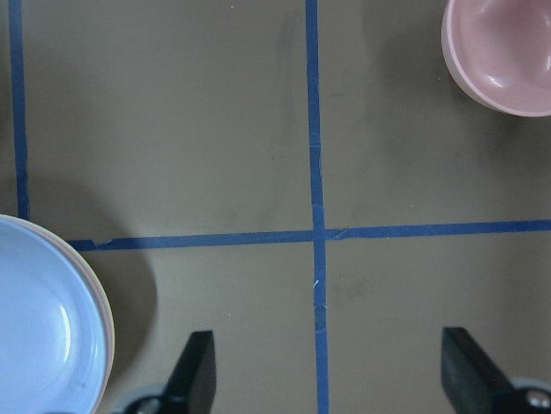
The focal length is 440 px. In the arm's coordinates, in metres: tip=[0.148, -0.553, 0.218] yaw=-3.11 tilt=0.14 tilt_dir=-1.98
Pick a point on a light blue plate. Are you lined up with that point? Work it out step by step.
Light blue plate: pixel (48, 364)
Where the gripper would land: (293, 258)
Gap right in the picture ≈ -0.206 m
Gap up in the picture ≈ -0.081 m
Picture right, in the arm's axes = (cos(yaw), sin(yaw)) = (cos(-3.11), sin(-3.11)) = (-1.000, -0.032)
Picture up, in the arm's axes = (-sin(yaw), cos(yaw)) = (0.032, -1.000)
Move = gap right * picture right + gap up * picture up = -0.206 * (-1.000, -0.032) + (-0.081) * (0.032, -1.000) = (0.203, 0.088) m
New position = tip + move = (0.148, -0.553) + (0.203, 0.088) = (0.351, -0.465) m
Length of the move = sqrt(0.203^2 + 0.088^2) = 0.221 m
Lined up (within 0.02 m)? 0.221 >= 0.02, so no
